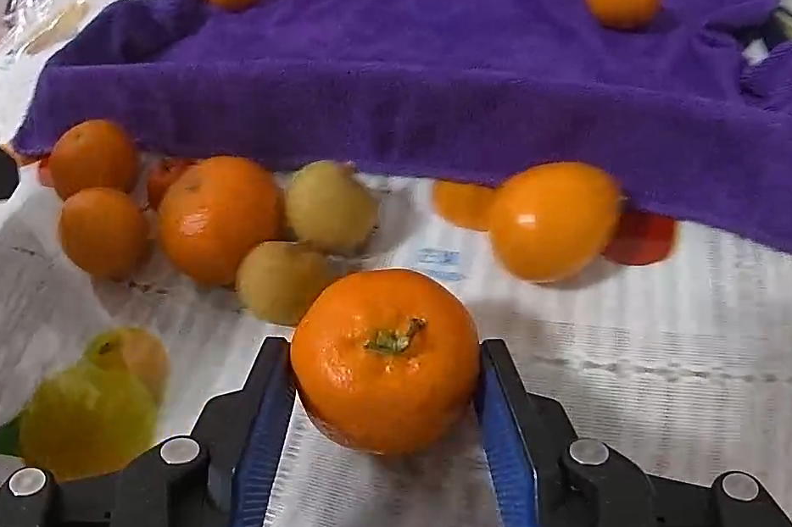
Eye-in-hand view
### Please work out how wide the larger yellow-orange fruit at <385, 347> is.
A) 7.5 centimetres
B) 14.2 centimetres
C) 3.9 centimetres
C

### What's the distance from my viewpoint to the purple towel?
A) 12.3 centimetres
B) 6.7 centimetres
C) 22.7 centimetres
D) 41.9 centimetres
C

